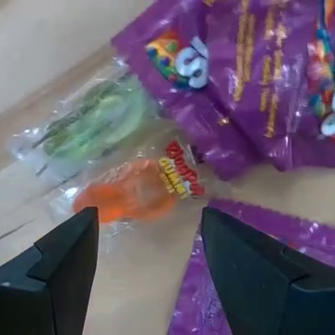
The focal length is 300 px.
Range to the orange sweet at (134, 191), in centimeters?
12.2

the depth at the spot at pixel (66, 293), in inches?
2.5

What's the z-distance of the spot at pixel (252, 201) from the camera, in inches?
5.1

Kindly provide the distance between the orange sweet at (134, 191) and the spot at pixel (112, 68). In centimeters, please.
5.0

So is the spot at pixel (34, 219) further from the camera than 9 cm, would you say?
Yes

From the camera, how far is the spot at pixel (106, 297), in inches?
5.7

